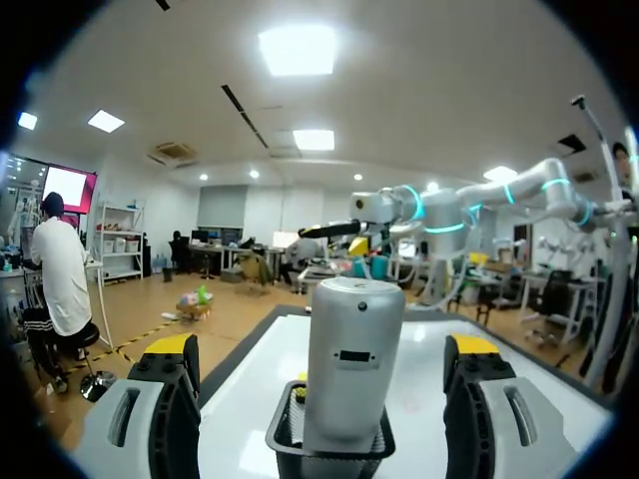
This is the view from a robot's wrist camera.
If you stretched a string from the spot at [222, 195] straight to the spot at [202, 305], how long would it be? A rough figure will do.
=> 12 feet
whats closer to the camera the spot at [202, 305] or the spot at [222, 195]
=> the spot at [202, 305]
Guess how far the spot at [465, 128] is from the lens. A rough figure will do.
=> 7 feet
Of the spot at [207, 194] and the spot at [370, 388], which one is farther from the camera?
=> the spot at [207, 194]
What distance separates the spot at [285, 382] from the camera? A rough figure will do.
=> 1 foot
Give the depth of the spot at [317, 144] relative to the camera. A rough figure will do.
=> 10 feet
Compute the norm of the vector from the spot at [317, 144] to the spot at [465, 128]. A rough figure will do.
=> 8 feet
